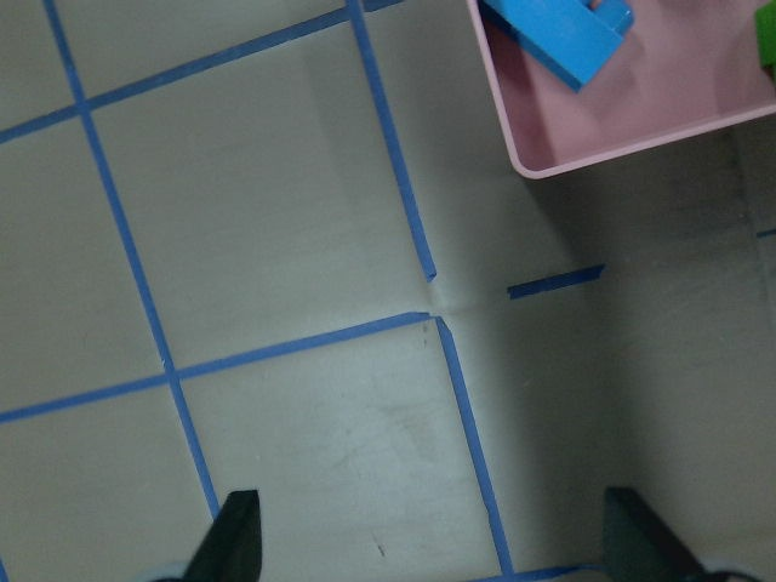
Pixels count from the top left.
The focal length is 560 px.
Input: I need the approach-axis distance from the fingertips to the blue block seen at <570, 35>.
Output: approx. 0.238 meters
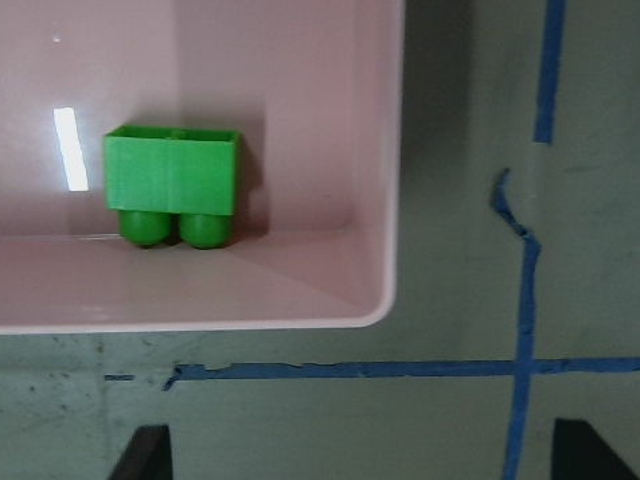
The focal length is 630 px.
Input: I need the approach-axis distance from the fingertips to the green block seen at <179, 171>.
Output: approx. 0.156 meters
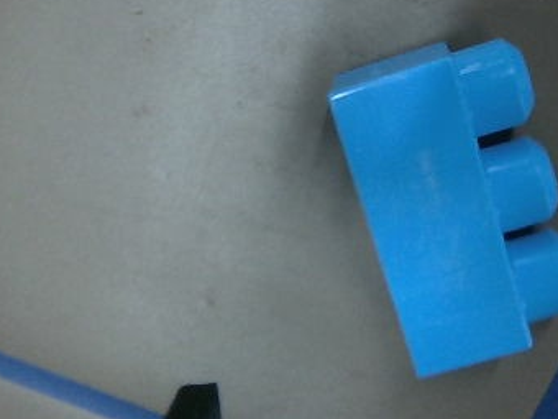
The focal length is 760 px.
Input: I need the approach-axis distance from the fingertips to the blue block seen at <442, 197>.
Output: approx. 0.068 meters
